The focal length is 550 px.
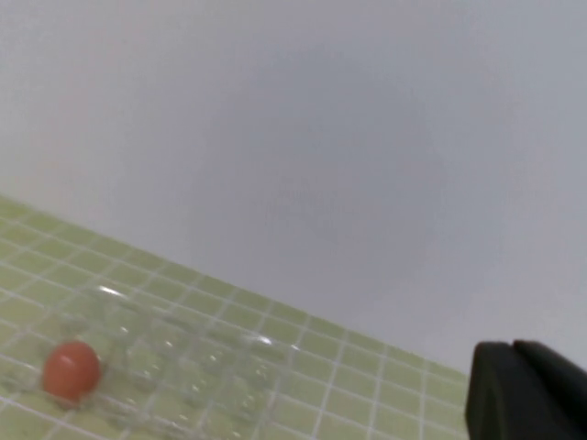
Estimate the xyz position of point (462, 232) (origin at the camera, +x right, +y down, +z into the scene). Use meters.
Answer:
(0.177, 0.006, 0.553)

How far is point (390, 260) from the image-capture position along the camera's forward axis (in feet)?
1.92

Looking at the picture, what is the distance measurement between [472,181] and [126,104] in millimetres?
368

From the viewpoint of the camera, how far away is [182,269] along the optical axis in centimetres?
64.1

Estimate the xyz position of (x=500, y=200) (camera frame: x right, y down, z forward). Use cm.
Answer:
(20.5, -2.5, 53.2)

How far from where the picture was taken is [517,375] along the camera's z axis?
0.10m

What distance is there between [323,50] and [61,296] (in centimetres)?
34.9

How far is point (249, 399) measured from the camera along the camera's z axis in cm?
49.1

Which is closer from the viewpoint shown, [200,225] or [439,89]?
[439,89]

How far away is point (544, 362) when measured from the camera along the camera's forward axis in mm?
102

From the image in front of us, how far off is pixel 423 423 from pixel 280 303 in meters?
0.20

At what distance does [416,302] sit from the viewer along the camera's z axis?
0.60m

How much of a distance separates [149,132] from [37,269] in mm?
185

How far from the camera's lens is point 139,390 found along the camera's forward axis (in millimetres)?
467

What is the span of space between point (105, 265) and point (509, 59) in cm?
45.5

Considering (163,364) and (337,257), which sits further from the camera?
(337,257)

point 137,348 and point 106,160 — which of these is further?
point 106,160

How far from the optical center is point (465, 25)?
48.3 cm

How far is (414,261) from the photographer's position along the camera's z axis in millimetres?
579

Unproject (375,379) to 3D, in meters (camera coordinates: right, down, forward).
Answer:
(0.091, 0.156, 0.563)

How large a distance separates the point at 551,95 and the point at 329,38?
203 mm
